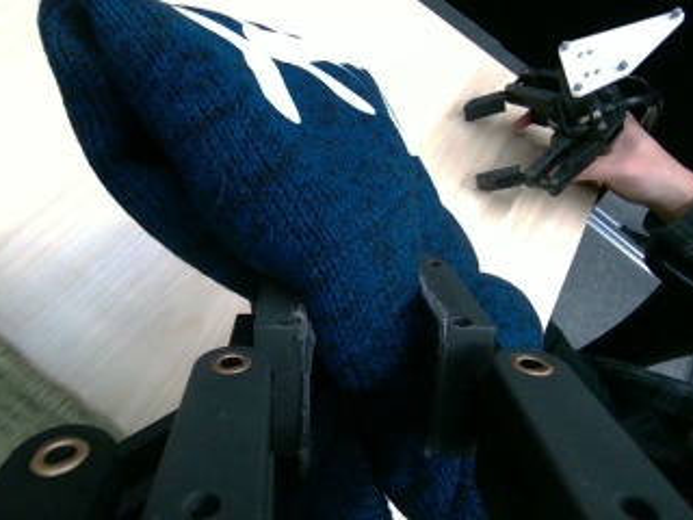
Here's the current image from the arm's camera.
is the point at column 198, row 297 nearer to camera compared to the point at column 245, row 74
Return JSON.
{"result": false}

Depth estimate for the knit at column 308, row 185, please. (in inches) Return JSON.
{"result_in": 3.3}

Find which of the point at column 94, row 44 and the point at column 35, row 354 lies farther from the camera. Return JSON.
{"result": "point at column 35, row 354"}

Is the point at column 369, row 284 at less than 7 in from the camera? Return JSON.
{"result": true}

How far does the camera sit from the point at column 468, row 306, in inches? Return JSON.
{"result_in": 3.3}

